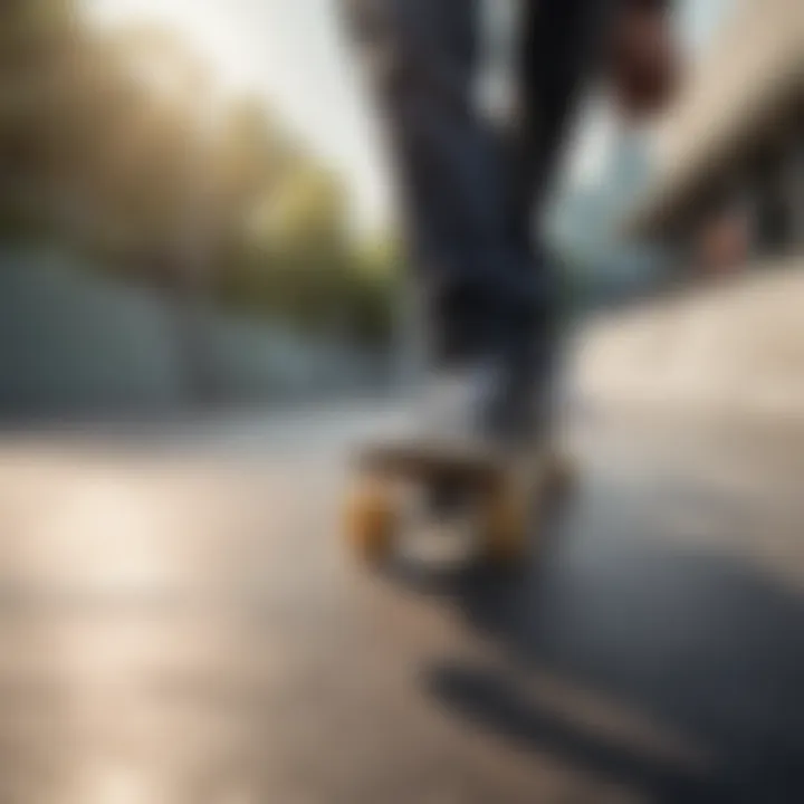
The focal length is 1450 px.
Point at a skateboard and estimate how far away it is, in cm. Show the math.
Position in the image: (468, 472)
Edges: (347, 499), (571, 486)
Size in pixels = sqrt((571 - 347)**2 + (499 - 486)**2) = 224 px
Real size ~ 20.1 cm
Depth = focal length * real size / size in pixels = 1450 * 20.1 / 224 = 130.1 cm
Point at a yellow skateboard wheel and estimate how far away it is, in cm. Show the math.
Position in the image: (372, 519)
Edges: (371, 478), (372, 563)
Size in pixels = sqrt((372 - 371)**2 + (563 - 478)**2) = 85 px
Real size ~ 7.7 cm
Depth = focal length * real size / size in pixels = 1450 * 7.7 / 85 = 131.4 cm
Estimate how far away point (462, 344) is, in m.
1.371
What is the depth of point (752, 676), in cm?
95.5
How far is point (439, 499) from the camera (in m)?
1.343
